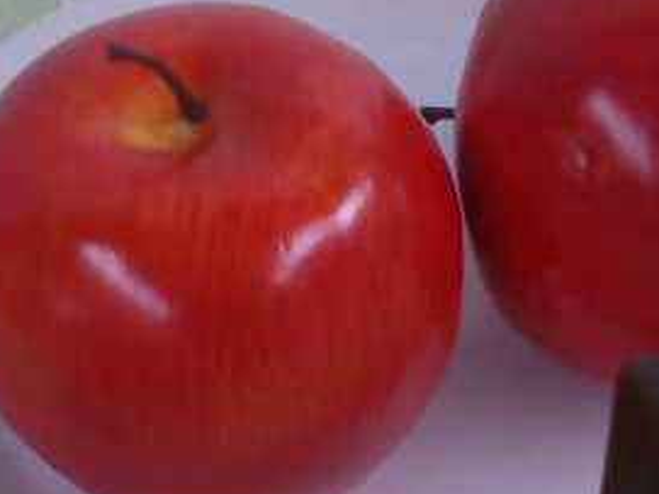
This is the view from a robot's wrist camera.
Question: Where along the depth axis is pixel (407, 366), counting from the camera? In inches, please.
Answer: Maybe 8.5 inches.

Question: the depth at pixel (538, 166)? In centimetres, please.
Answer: 23.0 centimetres, roughly.

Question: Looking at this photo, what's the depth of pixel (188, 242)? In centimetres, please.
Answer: About 19.9 centimetres.

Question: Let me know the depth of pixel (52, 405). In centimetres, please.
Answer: It's 20.8 centimetres away.

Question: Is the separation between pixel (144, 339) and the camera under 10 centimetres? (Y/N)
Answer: N

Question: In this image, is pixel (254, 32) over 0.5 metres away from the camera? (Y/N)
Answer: N

